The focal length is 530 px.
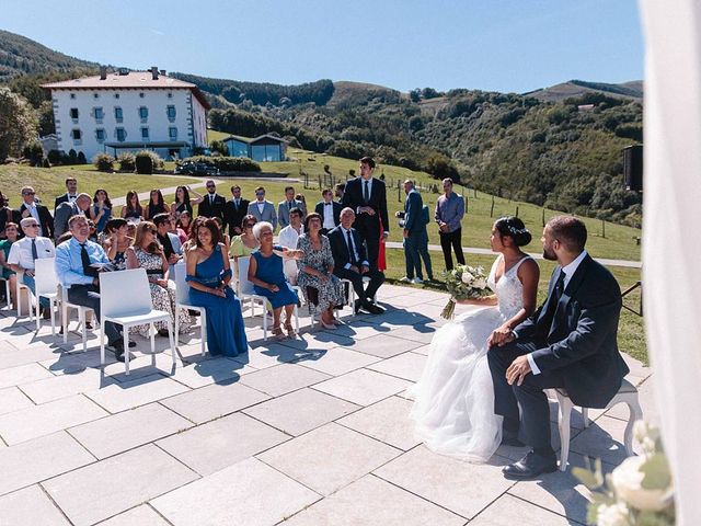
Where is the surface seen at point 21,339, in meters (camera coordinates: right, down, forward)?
(-4.18, 0.97, 6.67)

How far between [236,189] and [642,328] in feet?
25.1

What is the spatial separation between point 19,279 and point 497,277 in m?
6.97

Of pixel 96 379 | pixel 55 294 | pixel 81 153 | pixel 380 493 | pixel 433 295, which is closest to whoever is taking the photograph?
pixel 380 493

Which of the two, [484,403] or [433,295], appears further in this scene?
[433,295]

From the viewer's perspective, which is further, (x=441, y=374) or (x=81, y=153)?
(x=81, y=153)

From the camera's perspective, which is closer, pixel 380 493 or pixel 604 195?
pixel 380 493

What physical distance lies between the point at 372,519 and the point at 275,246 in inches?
206

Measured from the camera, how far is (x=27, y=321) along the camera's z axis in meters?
7.62

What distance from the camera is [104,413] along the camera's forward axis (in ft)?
14.2

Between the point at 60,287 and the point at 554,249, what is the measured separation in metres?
5.84

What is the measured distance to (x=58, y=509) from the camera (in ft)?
9.95

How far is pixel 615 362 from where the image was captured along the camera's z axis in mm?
3297

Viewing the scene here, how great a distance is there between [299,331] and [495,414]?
3652 mm

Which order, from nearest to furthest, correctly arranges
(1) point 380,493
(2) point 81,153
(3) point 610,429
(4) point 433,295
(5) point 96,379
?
(1) point 380,493 → (3) point 610,429 → (5) point 96,379 → (4) point 433,295 → (2) point 81,153

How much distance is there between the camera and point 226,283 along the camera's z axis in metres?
6.23

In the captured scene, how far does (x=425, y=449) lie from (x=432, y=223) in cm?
2289

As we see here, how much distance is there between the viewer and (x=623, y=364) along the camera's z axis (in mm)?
3432

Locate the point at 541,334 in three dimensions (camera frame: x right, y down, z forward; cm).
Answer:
(133, 50, 364)

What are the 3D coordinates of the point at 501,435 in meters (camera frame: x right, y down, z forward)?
(1.04, 1.20, 3.64)

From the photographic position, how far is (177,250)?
25.6 feet

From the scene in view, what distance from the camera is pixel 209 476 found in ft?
11.0

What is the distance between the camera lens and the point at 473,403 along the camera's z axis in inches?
147
